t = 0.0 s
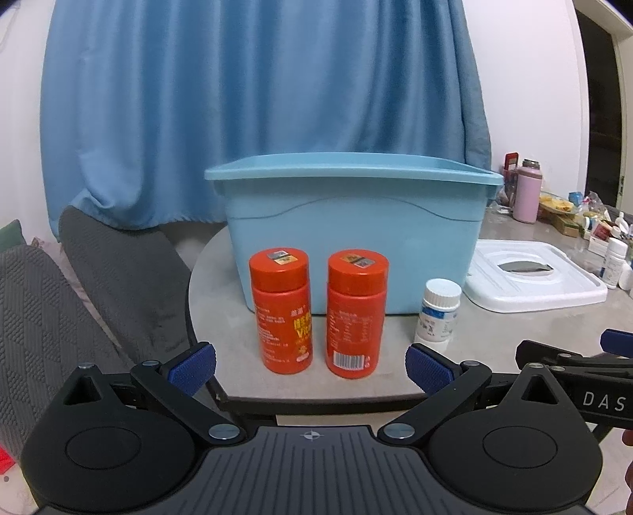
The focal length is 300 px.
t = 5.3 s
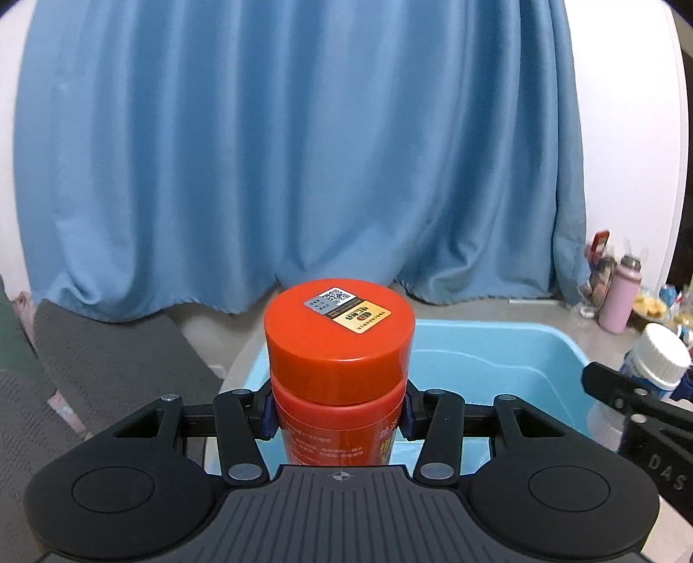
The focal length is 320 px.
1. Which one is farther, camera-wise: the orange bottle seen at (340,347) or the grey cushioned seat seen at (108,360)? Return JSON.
{"result": "grey cushioned seat"}
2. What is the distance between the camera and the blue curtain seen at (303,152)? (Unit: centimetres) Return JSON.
{"result_cm": 65.6}
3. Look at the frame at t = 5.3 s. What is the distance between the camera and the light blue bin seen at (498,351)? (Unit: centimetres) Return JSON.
{"result_cm": 32.0}
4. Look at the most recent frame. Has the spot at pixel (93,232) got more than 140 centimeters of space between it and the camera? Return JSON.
{"result": false}
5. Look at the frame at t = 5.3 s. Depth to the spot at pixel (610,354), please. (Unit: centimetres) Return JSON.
{"result_cm": 54.4}
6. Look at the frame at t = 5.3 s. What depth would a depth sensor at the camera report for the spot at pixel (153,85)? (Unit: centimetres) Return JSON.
{"result_cm": 52.1}
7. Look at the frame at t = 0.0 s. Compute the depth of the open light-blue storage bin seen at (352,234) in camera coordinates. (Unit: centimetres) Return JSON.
{"result_cm": 29.7}
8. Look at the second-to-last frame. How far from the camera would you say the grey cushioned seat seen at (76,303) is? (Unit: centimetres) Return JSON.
{"result_cm": 53.7}
